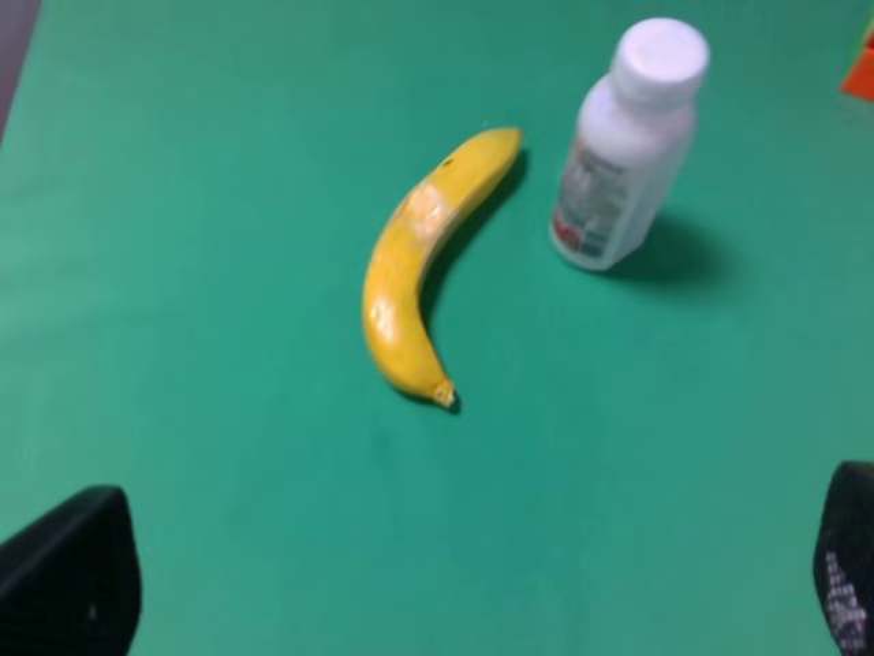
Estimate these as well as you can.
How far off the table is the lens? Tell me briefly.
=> It's 418 mm up.
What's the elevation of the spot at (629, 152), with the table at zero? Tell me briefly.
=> It's 107 mm up.
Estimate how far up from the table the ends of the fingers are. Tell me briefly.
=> The tips are 294 mm up.
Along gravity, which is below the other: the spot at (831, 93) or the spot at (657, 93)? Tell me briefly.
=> It's the spot at (831, 93).
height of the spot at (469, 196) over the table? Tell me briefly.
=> It's 26 mm up.
